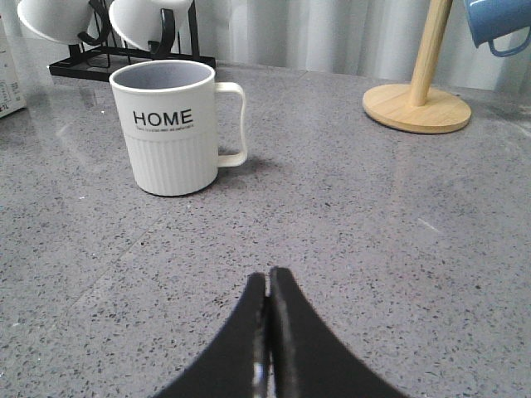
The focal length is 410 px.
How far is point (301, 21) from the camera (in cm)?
68.6
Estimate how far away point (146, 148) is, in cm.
32.7
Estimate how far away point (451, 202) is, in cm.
35.4
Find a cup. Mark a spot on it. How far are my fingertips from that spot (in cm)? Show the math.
Where the fingertips would meet: pixel (273, 301), depth: about 11.7 cm
Cup: pixel (163, 97), depth: about 29.9 cm
Forward = object depth - fingertip depth = 29.9 - 11.7 = 18.2 cm
Right of the fingertips: about -7.6 cm
Down from the fingertips: about -9.9 cm
Straight-line distance = sqrt(forward^2 + right^2 + down^2) = sqrt(18.2^2 + (-7.6)^2 + (-9.9)^2) = 22.1 cm
